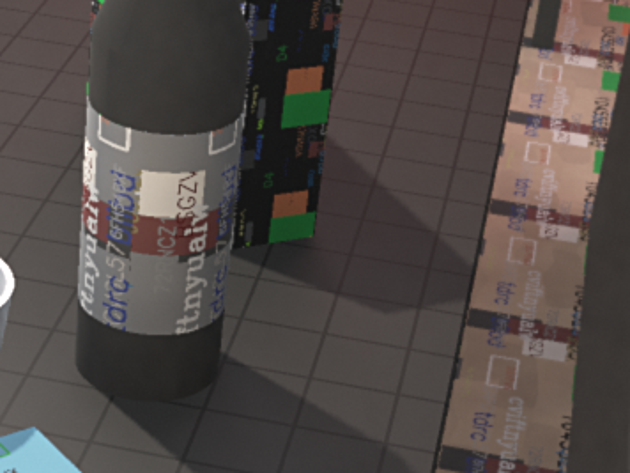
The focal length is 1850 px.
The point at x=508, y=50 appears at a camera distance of 1401 millimetres.
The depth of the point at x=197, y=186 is 883 millimetres.
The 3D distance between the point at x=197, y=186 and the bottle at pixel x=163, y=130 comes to 36 millimetres.
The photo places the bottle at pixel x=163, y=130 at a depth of 864 millimetres.
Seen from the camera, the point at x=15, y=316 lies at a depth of 994 millimetres.
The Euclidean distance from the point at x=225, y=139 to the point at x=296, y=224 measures 221 millimetres.
